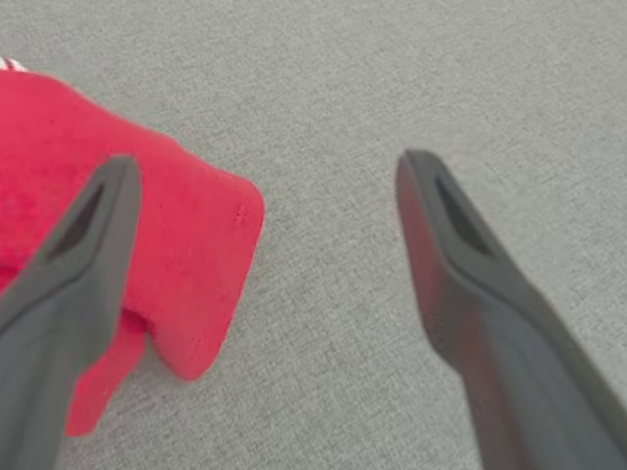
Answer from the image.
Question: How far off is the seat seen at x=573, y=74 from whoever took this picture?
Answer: Maybe 41.1 cm.

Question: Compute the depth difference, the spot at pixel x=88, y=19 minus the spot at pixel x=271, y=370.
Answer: By about 8.6 cm.

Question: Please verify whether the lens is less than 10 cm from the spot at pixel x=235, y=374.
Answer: No

